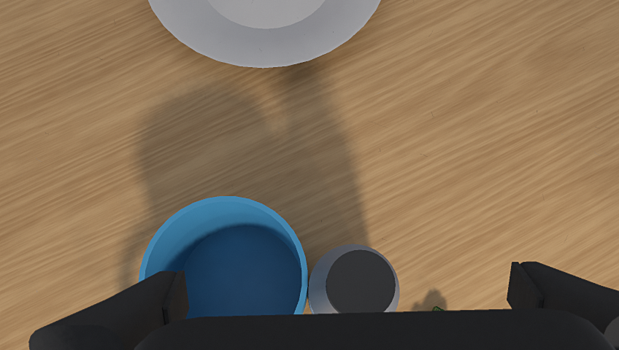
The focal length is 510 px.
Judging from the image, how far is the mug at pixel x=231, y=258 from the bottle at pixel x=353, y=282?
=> 0.134m
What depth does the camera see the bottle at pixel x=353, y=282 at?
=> 0.223m
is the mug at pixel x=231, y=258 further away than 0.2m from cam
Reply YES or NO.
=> YES
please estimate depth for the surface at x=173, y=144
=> 0.363m
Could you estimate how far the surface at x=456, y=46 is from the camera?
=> 0.386m
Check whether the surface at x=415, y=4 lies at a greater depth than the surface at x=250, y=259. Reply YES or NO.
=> YES
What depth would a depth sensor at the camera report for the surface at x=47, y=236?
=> 0.345m
